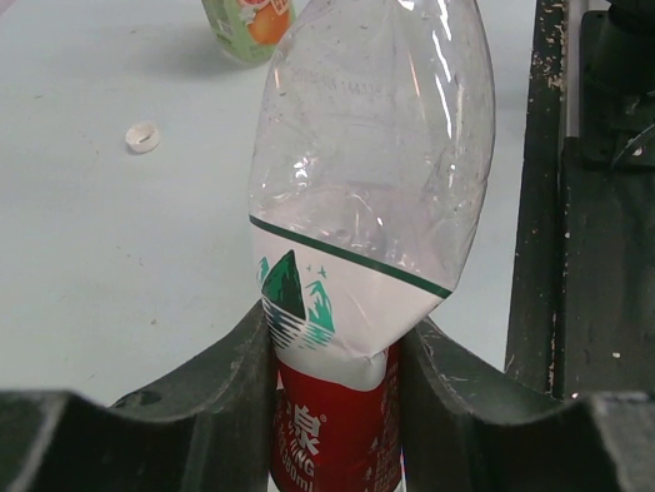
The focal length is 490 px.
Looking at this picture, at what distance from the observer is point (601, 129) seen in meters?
0.379

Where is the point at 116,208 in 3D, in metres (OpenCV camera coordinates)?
(-0.186, -0.033, 0.438)

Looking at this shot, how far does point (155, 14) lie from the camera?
2.027 feet

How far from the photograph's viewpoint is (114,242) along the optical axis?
1.364ft

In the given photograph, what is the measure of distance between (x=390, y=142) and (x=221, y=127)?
1.317ft

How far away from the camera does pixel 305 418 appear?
0.110m

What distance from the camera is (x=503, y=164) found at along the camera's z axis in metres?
0.393

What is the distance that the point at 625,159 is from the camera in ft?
1.179

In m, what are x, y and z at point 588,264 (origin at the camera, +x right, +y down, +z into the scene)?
(0.179, 0.013, 0.327)

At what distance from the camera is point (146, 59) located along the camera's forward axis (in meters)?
0.564

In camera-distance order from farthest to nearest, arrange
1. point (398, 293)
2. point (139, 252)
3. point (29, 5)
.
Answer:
point (29, 5) > point (139, 252) > point (398, 293)

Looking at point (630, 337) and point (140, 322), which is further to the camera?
point (140, 322)

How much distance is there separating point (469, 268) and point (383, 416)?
252 mm

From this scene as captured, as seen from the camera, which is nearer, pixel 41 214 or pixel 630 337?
pixel 630 337

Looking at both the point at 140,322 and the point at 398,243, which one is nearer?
the point at 398,243

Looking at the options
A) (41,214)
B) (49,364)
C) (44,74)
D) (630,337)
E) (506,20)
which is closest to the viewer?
(630,337)

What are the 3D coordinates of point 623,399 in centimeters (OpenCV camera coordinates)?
(2.0, 1.1, 3.3)

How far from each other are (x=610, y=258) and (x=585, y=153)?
9.2cm

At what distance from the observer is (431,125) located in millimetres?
99

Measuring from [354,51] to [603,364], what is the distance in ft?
0.898

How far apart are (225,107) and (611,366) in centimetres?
40.1

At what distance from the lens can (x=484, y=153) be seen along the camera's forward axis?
0.102 metres

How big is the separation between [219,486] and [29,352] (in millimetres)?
367
